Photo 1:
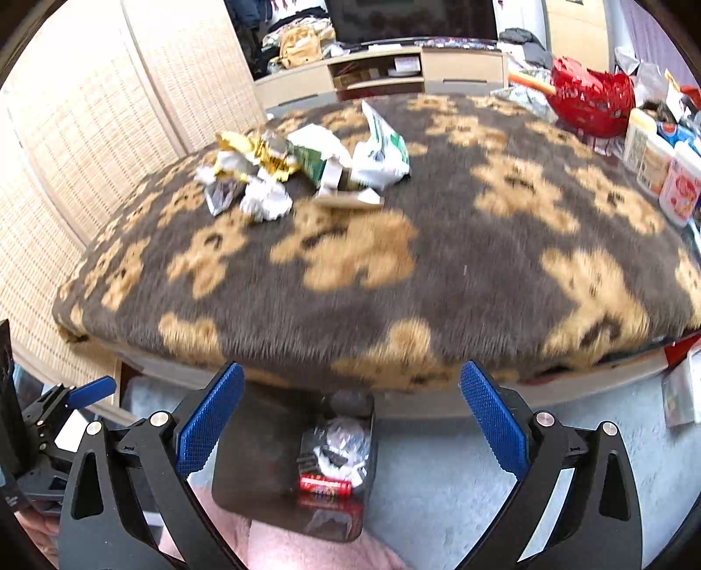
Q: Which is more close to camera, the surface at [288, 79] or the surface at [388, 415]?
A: the surface at [388, 415]
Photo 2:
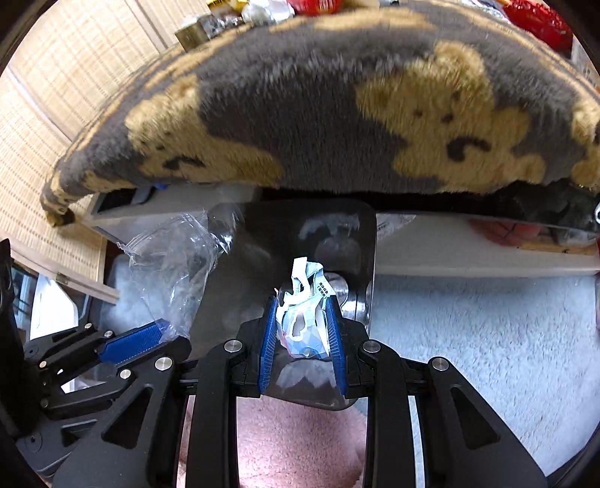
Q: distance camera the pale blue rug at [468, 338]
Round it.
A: approx. 0.32 m
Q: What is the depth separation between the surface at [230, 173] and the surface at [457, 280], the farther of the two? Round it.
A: approx. 0.20 m
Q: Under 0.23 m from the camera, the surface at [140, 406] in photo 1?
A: no
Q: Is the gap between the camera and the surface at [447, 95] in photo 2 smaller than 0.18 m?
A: yes
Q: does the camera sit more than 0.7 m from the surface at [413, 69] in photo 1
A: yes
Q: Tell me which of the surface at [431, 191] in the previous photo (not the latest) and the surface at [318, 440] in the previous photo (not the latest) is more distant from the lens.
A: the surface at [318, 440] in the previous photo (not the latest)
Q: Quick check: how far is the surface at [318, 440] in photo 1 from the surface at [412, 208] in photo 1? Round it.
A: approx. 0.44 m
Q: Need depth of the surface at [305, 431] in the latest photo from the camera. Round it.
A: approx. 0.20 m
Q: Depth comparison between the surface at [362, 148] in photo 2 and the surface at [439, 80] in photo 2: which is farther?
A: the surface at [362, 148] in photo 2
